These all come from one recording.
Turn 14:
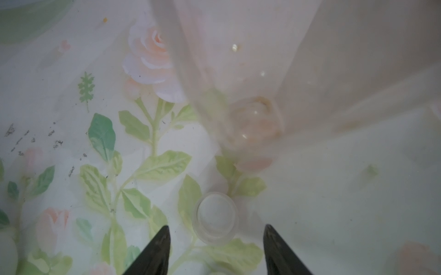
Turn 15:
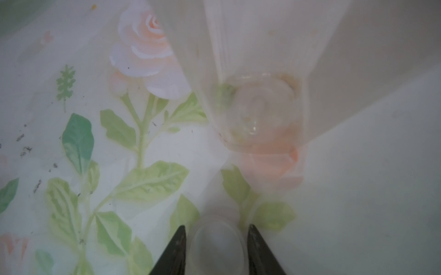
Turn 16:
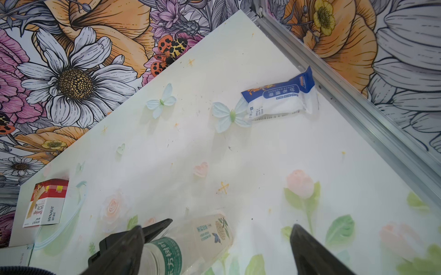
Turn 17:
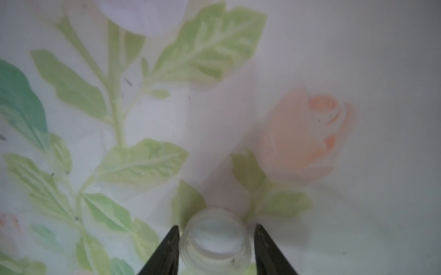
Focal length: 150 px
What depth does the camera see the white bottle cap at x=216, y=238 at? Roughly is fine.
The white bottle cap at x=216, y=238 is at a depth of 97 millimetres.

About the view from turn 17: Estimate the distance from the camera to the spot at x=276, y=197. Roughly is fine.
Along the camera's viewing axis, the spot at x=276, y=197 is 88 millimetres out.

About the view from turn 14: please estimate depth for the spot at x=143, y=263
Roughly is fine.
The camera is separated from the spot at x=143, y=263 by 65 millimetres.

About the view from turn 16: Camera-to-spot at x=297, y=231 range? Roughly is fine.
Along the camera's viewing axis, the spot at x=297, y=231 is 87 millimetres out.

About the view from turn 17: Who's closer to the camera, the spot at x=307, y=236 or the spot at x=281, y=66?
Comparing the spot at x=307, y=236 and the spot at x=281, y=66, the smaller distance from the camera belongs to the spot at x=281, y=66.

